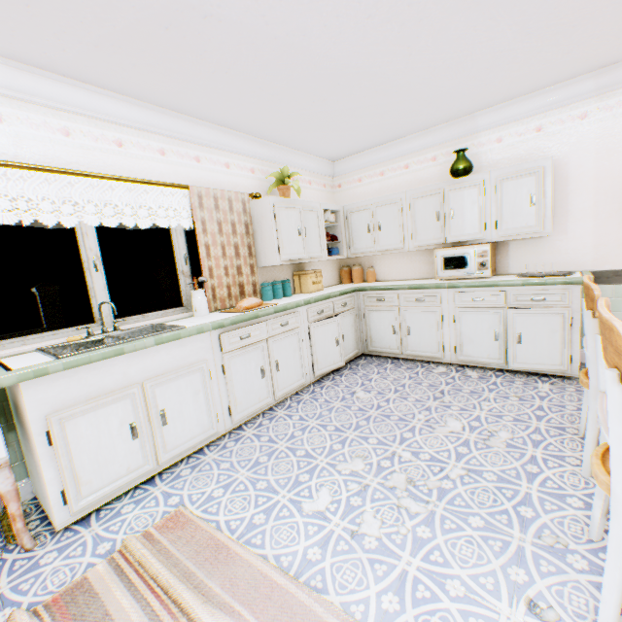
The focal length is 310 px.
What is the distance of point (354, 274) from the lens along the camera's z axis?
538 cm

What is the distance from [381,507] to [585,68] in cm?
455

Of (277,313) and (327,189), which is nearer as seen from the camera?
(277,313)

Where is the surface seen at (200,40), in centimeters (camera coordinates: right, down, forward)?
(-79, -193, 222)

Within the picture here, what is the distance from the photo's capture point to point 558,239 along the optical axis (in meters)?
3.77

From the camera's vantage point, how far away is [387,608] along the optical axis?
139 cm

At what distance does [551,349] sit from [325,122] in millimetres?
3671

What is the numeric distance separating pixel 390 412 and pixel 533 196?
2.89 m

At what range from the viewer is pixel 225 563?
167 cm

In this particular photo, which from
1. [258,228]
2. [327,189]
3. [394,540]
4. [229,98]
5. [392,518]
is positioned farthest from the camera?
[327,189]

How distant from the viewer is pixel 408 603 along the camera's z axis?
141 centimetres

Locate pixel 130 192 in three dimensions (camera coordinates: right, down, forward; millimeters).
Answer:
(-1711, -1121, 2951)

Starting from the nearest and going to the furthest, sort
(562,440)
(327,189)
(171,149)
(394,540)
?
(394,540)
(562,440)
(171,149)
(327,189)

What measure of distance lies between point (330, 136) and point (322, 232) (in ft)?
4.16

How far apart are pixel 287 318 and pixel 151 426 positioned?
1703 millimetres

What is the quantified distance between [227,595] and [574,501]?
2.02m

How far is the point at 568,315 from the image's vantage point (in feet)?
10.7

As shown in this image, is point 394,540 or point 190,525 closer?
point 394,540

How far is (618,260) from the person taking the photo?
348 centimetres

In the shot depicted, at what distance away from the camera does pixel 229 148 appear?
3.77 metres

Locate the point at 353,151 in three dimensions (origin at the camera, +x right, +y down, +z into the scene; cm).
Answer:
(66, -250, 486)

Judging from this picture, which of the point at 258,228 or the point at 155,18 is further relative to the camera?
the point at 258,228

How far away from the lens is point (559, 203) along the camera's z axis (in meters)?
3.70
